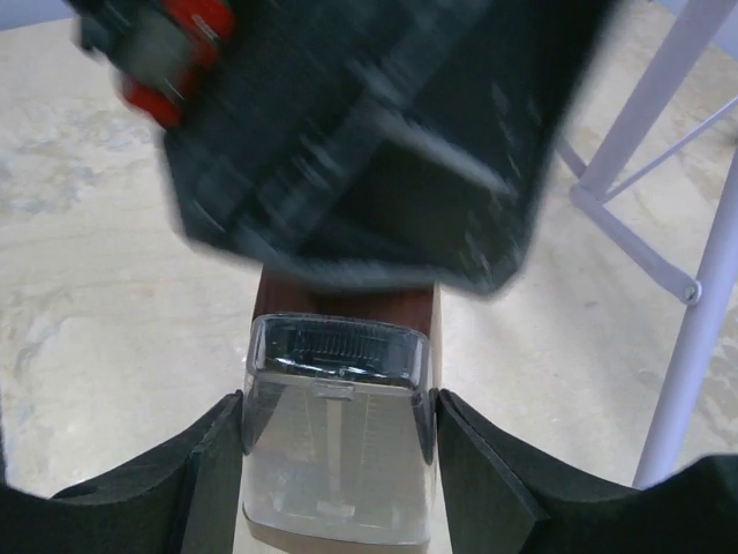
Operator: What's the camera depth reading for the spot at 201,426, in centimeters?
Robot: 10.7 centimetres
Operator: Estimate the camera's range to the legs at 730,232. Give it in centimeters.
Robot: 20.1 centimetres
Operator: Find the depth of the spot at 481,447. Give it in centimeters.
Robot: 9.7 centimetres
Operator: Which is nearer to us in this shot, the spot at 248,456 or the spot at 587,69?
Robot: the spot at 587,69
Operator: How far is it from the spot at 201,426 over to the legs at 730,232, in centimeters?
Robot: 20.8 centimetres
Operator: quick q: the spot at 472,433 farther from cam than the spot at 85,269?
Robot: no
